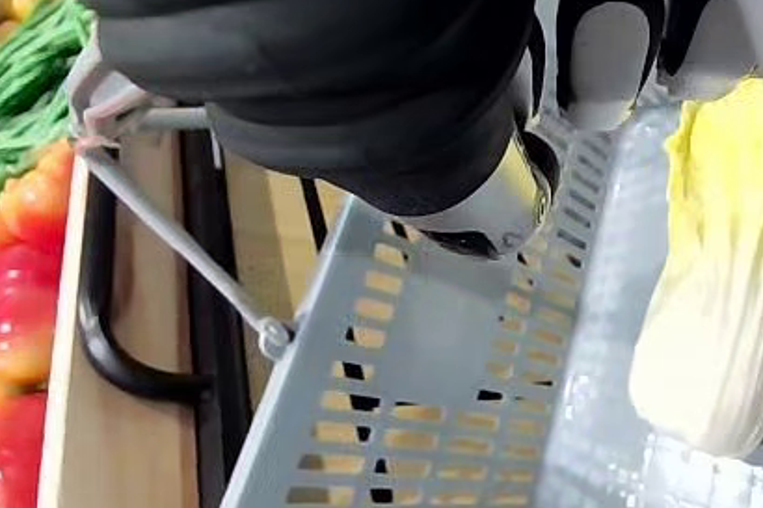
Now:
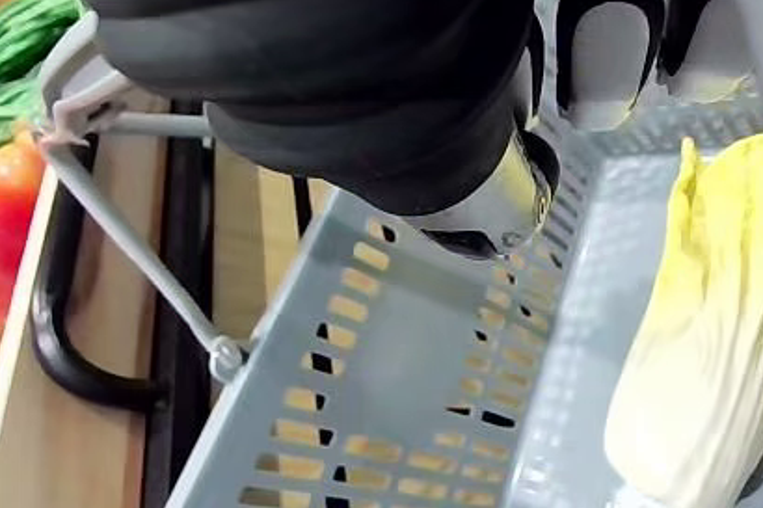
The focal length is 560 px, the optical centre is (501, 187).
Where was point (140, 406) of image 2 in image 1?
[187, 399]
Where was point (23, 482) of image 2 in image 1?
[91, 473]
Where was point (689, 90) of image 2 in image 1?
on the gripper
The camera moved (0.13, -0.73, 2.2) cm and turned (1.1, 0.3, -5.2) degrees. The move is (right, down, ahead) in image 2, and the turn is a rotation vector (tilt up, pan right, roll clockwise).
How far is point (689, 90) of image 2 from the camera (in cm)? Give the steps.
Match in image 1: it moves with the camera, so can't triangulate
Depth by eye ≈ 10.5 cm
